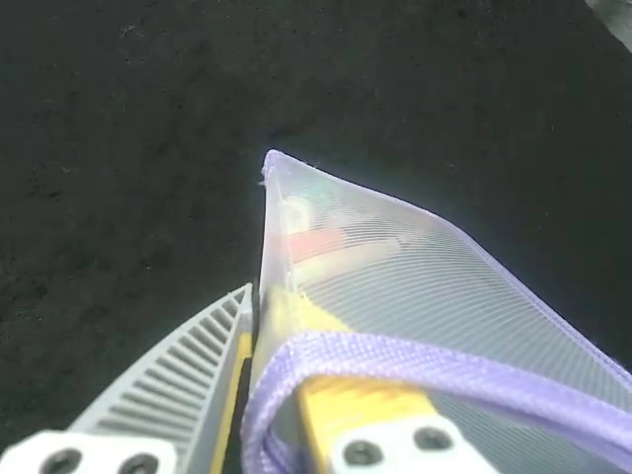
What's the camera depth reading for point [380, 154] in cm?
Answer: 29.7
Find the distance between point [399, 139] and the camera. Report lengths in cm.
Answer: 30.1
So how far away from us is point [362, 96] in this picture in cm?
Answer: 30.2
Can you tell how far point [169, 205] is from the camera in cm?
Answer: 27.5
